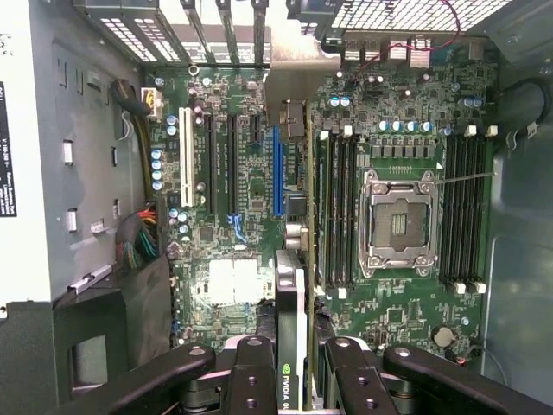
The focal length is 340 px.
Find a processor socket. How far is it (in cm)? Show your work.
Pixel: (398, 211)
Edges: (397, 268), (398, 180)
Size in the image = sqrt((398 - 397)^2 + (268 - 180)^2) = 88 px
Physical size ≈ 8.4 cm
Depth = focal length * physical size / size in the image = 340 * 8.4 / 88 = 32.5 cm
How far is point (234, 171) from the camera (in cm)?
31.1
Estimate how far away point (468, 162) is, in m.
0.317
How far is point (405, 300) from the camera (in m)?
0.335
